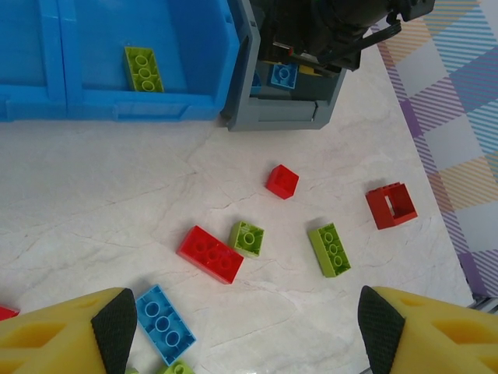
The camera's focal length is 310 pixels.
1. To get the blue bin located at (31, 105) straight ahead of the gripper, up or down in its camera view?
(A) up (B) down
A
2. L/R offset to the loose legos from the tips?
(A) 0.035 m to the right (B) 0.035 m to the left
B
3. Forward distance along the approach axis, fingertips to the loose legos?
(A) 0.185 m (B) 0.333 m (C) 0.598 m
A
